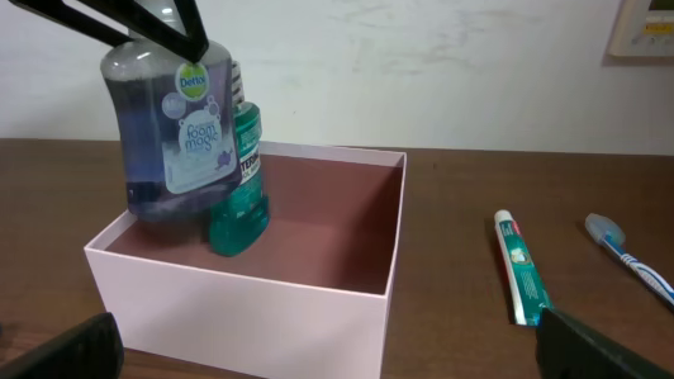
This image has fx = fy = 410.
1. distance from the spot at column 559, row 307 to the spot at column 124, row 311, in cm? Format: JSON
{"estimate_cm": 33.3}
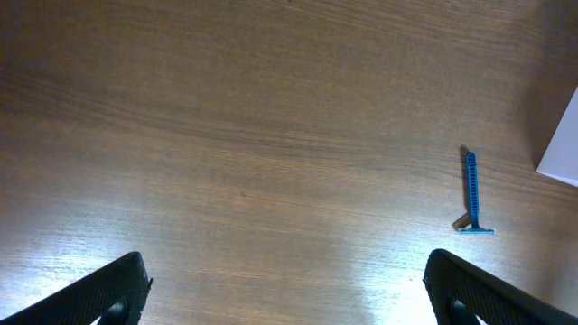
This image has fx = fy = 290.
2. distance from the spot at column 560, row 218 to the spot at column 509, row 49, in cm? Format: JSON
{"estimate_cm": 25.1}
